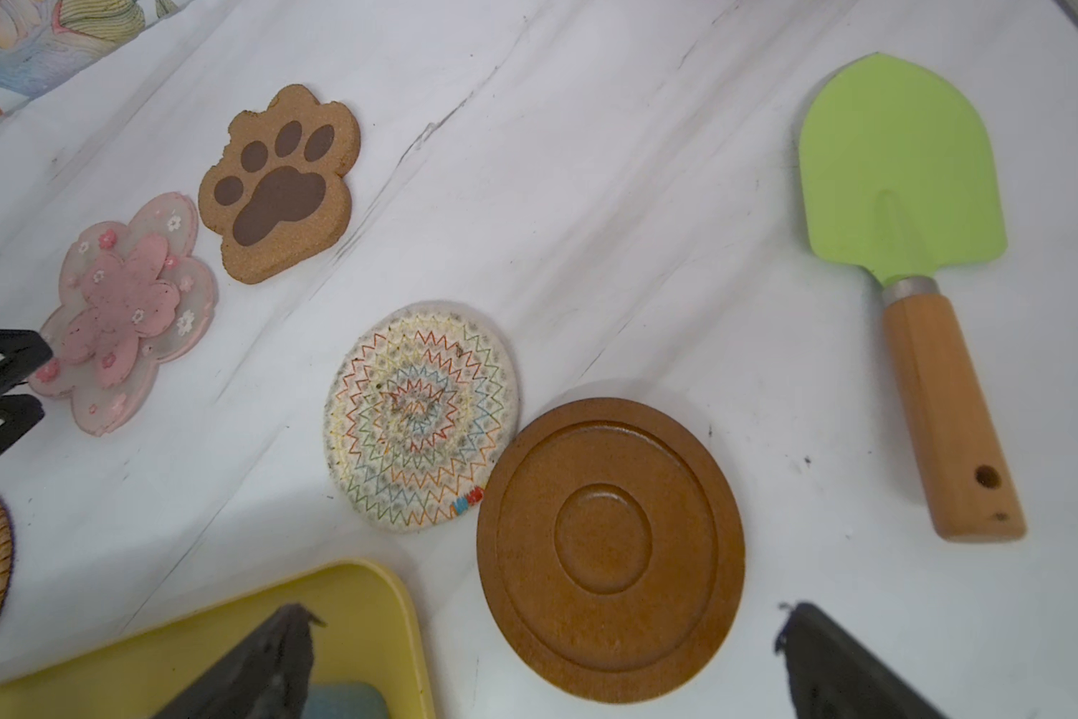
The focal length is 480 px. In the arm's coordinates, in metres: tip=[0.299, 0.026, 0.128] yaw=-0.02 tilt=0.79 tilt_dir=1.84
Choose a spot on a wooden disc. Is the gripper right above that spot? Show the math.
Wooden disc: at (610, 522)
Spot straight below the gripper: (611, 566)
Gap right in the picture ≈ 0.000 m
Gap up in the picture ≈ 0.016 m
Picture right, in the arm's axes = (cos(yaw), sin(yaw)) = (cos(-0.02), sin(-0.02)) = (1.000, -0.020)
Picture up, in the arm's axes = (-sin(yaw), cos(yaw)) = (0.020, 1.000)
Move = gap right × picture right + gap up × picture up = 0.000 × (1.000, -0.020) + 0.016 × (0.020, 1.000) = (0.000, 0.016) m
New position = tip + move = (0.299, 0.026) + (0.000, 0.016) = (0.299, 0.042) m
Length of the move = √(0.000² + 0.016²) = 0.016 m
Lined up (within 0.02 m)? 0.016 < 0.02, so yes
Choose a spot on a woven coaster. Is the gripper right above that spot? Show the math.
Woven coaster: at (423, 393)
Spot straight below the gripper: (611, 566)
Gap right in the picture ≈ -0.089 m
Gap up in the picture ≈ 0.072 m
Picture right, in the arm's axes = (cos(yaw), sin(yaw)) = (cos(-0.02), sin(-0.02)) = (1.000, -0.020)
Picture up, in the arm's axes = (-sin(yaw), cos(yaw)) = (0.020, 1.000)
Move = gap right × picture right + gap up × picture up = -0.089 × (1.000, -0.020) + 0.072 × (0.020, 1.000) = (-0.088, 0.074) m
New position = tip + move = (0.299, 0.026) + (-0.088, 0.074) = (0.211, 0.100) m
Length of the move = √((-0.088)² + 0.074²) = 0.115 m
Lined up (within 0.02 m)? 0.115 ≥ 0.02, so no
